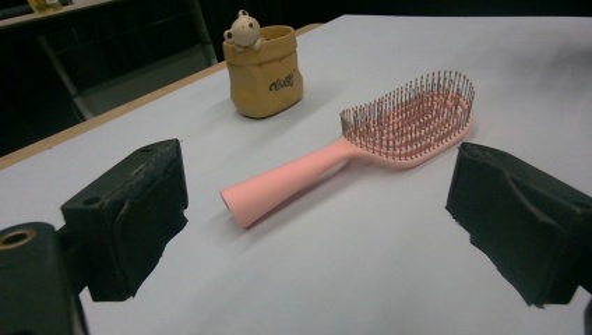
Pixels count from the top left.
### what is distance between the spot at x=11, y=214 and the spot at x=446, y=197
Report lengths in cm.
~36cm.

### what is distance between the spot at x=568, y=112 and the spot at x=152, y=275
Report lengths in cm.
~36cm.

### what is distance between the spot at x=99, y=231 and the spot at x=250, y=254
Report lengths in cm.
~13cm.

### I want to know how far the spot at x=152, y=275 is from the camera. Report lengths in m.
~0.19m.

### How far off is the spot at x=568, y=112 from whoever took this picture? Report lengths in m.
~0.27m.

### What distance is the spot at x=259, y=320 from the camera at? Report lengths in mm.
~158mm.

